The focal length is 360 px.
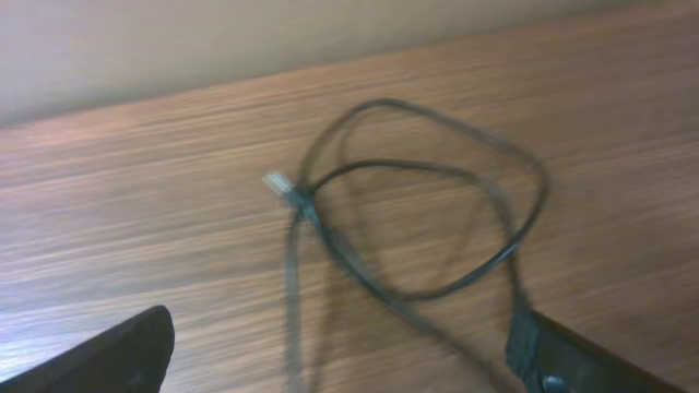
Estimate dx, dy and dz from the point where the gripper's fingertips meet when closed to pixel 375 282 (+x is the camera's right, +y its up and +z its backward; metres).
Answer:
(0.014, -0.006, -0.074)

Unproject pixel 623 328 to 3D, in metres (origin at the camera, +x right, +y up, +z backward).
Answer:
(0.126, -0.060, -0.159)

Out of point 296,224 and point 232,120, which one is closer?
point 296,224

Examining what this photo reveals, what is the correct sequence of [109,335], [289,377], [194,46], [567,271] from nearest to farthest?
1. [109,335]
2. [289,377]
3. [567,271]
4. [194,46]

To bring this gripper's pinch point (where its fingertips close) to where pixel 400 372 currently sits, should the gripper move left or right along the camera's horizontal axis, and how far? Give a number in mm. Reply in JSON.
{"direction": "right", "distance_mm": 23}

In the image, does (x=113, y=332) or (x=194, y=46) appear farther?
(x=194, y=46)

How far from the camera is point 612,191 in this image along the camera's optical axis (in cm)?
19.2

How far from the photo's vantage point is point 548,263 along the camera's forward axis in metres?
0.173

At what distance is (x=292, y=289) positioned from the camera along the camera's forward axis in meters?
0.167

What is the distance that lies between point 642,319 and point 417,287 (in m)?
0.103

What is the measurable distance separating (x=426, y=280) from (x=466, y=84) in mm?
133

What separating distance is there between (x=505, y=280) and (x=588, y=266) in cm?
4.3

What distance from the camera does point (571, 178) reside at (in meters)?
0.196

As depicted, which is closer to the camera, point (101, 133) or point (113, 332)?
point (113, 332)

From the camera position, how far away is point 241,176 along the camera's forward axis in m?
0.197

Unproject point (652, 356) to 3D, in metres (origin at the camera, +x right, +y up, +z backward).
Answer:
(0.134, -0.071, -0.154)

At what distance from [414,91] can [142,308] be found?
0.632 ft

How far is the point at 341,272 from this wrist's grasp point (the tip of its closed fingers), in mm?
77

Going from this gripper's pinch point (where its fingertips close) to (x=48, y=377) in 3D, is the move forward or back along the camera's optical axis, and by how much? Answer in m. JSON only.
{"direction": "back", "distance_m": 0.036}

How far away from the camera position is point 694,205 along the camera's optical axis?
0.617ft

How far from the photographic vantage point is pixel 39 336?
0.515 ft

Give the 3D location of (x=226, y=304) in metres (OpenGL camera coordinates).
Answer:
(-0.056, -0.051, -0.164)

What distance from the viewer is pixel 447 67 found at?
0.774ft

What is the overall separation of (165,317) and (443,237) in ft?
0.431

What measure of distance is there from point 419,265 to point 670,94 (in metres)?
0.205

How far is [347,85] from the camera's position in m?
0.228

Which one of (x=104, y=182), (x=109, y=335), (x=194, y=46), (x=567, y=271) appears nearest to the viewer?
(x=109, y=335)
